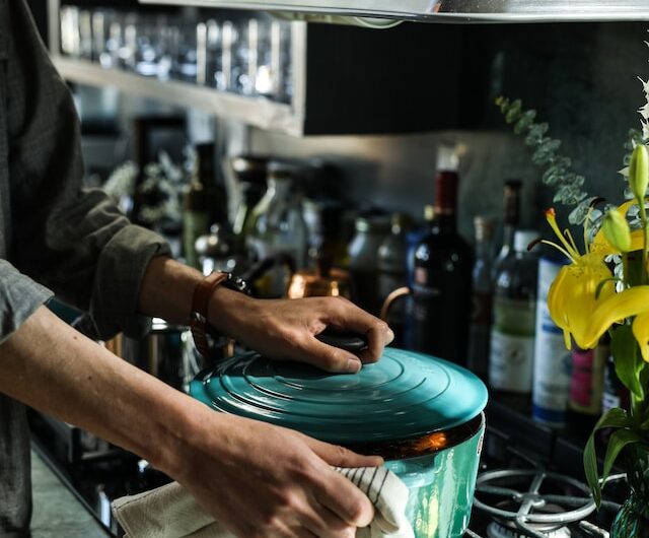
How wide is the bottle with red label at column 442, row 278, for grasping purposes in feet?
Answer:
0.2 feet
The clear glass bottle at column 515, row 323 is how far from the camera in feet?
Answer:
6.5 feet
How long is the clear glass bottle at column 515, row 323 in actual size in feet?
Answer:
0.7 feet
